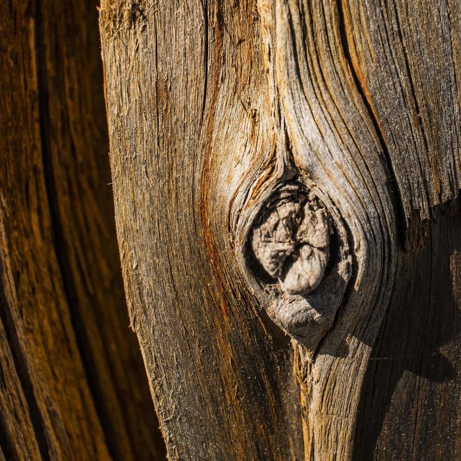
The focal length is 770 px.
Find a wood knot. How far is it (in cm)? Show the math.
Pixel: (297, 261)
Endpoints: (287, 180), (309, 347)
Span in the image = √((309 - 287)² + (347 - 180)²) = 168 px
Physical span ≈ 4.2 cm
Distance = focal length · physical span / span in the image = 770 · 4.2 / 168 = 19.2 cm
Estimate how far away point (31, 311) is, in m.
0.243
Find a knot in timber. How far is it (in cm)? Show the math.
Pixel: (293, 239)
Endpoints: (290, 182), (297, 294)
Span in the image = √((297 - 290)² + (294 - 182)²) = 112 px
Physical span ≈ 2.8 cm
Distance = focal length · physical span / span in the image = 770 · 2.8 / 112 = 19.2 cm
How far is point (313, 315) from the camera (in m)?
0.199
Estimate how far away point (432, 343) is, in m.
0.213
